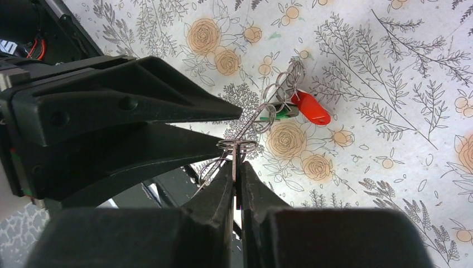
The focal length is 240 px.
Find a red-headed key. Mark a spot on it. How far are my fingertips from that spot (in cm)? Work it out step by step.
Where the fingertips would meet: pixel (237, 166), depth ~ 14.9 cm
Red-headed key: pixel (310, 109), depth ~ 22.4 cm
Forward = object depth - fingertip depth = 22.4 - 14.9 = 7.5 cm
Right of the fingertips ~ 6.8 cm
Down from the fingertips ~ -4.4 cm
Total distance = sqrt(forward**2 + right**2 + down**2) = sqrt(7.5**2 + 6.8**2 + (-4.4)**2) = 11.0 cm
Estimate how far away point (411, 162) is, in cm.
22.1
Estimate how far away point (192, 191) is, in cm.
29.6
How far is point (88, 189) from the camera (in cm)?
13.4
